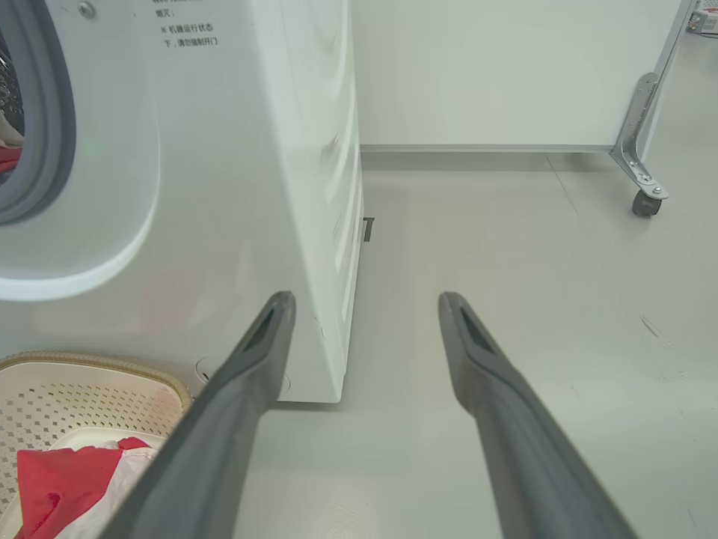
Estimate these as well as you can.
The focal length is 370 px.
Prompt: Depth difference? the grey baseboard near column 473, row 148 vs. the white wall near column 508, row 67. Use mm. No need to be exact.
Response: 124

Prompt: What's the distance to the pale grey floor near column 622, row 299 from the camera position? Use mm. No need to be exact.
Response: 583

Prompt: Find the depth of the metal frame leg near column 631, row 128. Use mm. No need to be exact.
Response: 782

